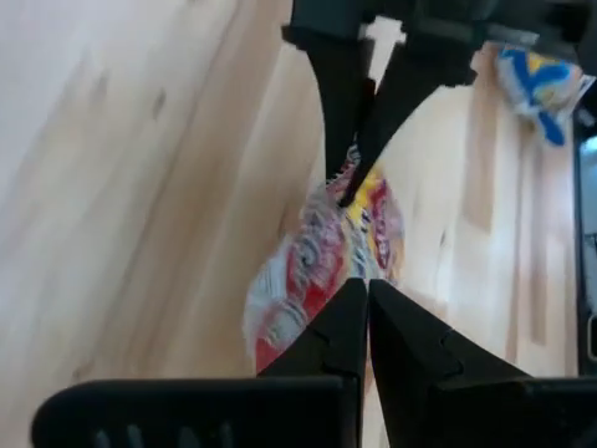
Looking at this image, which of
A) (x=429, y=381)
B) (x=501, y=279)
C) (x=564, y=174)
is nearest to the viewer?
(x=429, y=381)

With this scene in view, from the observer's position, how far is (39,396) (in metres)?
0.162

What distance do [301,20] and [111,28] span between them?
0.124 m

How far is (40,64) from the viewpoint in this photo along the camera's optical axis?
0.627ft

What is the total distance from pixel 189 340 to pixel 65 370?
0.164 feet

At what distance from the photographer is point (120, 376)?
17.6 centimetres

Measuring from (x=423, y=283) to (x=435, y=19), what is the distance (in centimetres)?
18.8

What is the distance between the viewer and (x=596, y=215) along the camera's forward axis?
2159 mm

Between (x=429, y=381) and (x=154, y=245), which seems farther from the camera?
(x=154, y=245)

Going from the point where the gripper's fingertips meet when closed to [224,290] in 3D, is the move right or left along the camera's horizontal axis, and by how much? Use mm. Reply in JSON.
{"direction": "left", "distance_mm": 56}

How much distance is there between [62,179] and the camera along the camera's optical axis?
0.604 feet

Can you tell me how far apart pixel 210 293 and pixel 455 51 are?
15.3 centimetres

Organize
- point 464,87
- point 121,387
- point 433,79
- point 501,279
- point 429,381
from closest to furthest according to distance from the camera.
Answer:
point 121,387, point 429,381, point 433,79, point 501,279, point 464,87

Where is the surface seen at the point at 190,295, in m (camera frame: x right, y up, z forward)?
(-0.052, -0.035, 0.200)

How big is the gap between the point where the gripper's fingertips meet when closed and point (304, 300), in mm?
38

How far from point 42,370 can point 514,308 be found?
328mm

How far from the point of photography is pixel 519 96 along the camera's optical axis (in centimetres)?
38.4

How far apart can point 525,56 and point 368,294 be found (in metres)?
0.378

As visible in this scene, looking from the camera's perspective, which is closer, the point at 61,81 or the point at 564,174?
the point at 61,81

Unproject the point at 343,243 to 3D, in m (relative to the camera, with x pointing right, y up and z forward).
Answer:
(0.018, -0.007, 0.154)

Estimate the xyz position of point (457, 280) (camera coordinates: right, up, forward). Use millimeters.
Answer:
(122, -43, 299)

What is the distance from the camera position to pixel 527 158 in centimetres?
39.4

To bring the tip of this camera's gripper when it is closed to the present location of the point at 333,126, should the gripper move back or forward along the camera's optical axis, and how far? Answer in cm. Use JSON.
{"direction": "forward", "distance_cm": 5.4}

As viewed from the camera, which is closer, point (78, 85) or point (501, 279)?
point (78, 85)

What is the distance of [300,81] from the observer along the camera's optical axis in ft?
0.880

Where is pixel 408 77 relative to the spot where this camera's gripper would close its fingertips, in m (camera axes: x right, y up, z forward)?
(0.021, 0.073, 0.035)

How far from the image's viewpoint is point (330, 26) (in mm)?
139
